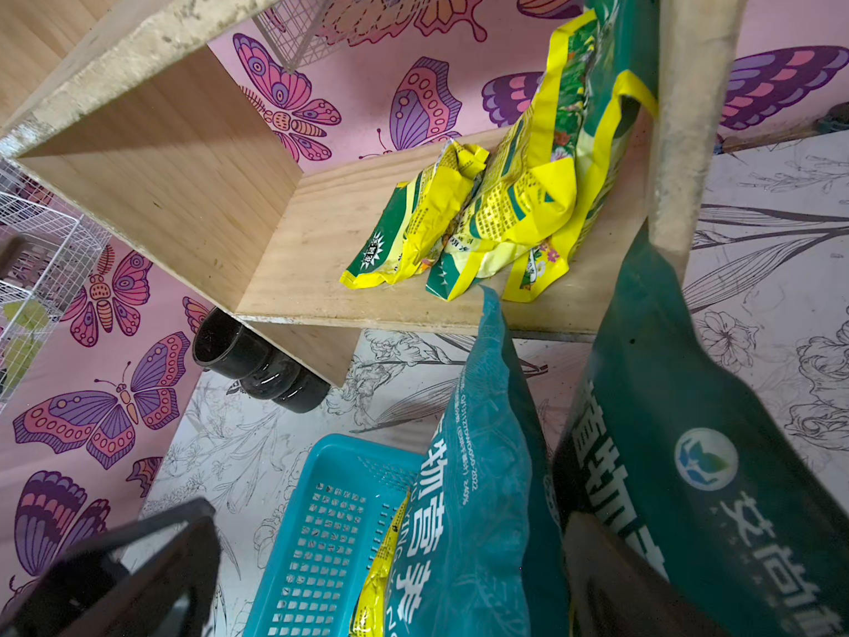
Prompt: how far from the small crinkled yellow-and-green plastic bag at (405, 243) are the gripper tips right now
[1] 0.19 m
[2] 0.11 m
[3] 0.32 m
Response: 1

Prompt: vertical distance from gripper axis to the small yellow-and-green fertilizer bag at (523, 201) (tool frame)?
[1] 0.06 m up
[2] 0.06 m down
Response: 1

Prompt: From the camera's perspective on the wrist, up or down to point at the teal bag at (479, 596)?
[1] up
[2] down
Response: 2

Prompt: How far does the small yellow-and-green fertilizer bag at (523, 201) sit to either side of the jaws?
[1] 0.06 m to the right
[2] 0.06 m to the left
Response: 1

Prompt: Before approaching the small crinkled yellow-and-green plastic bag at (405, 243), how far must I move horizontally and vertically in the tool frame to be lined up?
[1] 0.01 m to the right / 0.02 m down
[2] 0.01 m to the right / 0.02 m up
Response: 2

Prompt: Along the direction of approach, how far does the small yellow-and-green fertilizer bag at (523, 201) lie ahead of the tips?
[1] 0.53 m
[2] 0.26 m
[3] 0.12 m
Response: 3

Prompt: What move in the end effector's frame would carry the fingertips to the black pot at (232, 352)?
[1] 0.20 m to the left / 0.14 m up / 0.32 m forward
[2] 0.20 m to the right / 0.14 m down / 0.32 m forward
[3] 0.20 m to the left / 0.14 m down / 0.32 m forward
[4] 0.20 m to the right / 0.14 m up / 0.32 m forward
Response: 3

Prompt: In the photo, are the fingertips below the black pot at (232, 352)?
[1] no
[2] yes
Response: 2

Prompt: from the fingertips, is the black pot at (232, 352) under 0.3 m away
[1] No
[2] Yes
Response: 1

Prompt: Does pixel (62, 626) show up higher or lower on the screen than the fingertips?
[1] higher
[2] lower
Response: 2

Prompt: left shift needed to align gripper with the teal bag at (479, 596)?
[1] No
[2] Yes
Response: 1

